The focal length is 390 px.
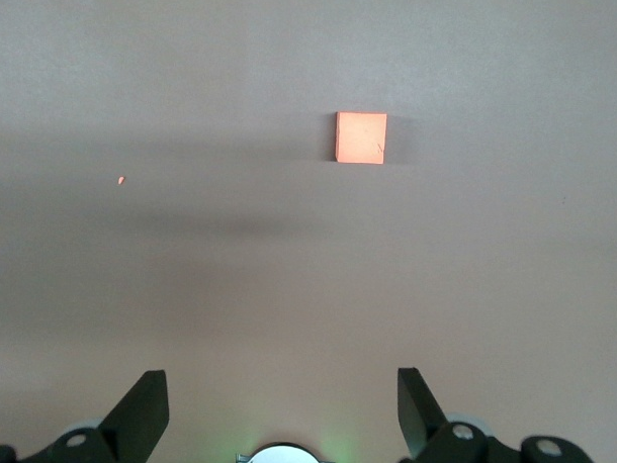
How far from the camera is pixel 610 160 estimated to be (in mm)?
546

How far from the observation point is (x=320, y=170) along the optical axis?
22.17 inches

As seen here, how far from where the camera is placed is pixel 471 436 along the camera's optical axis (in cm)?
10.1

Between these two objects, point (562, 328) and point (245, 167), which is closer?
point (245, 167)

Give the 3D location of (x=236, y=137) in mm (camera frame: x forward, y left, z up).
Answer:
(554, 102, 132)

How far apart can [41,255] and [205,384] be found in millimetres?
338

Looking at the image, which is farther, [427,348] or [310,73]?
[427,348]

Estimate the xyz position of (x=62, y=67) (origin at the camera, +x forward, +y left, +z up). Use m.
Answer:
(0.534, 0.339, 0.226)

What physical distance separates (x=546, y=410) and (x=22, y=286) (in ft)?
2.955

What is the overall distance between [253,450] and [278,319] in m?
0.275

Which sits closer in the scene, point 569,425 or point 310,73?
point 310,73

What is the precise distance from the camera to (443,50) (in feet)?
1.684

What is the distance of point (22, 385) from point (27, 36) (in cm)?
57.2

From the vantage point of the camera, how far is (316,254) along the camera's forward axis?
0.598m

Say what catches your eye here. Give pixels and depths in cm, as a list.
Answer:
- orange block [360,139]: 49.4 cm
- tiny orange crumb [121,181]: 57.6 cm

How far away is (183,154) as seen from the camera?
0.562 metres

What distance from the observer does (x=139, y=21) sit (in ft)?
1.691

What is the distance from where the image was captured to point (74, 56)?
0.529 metres
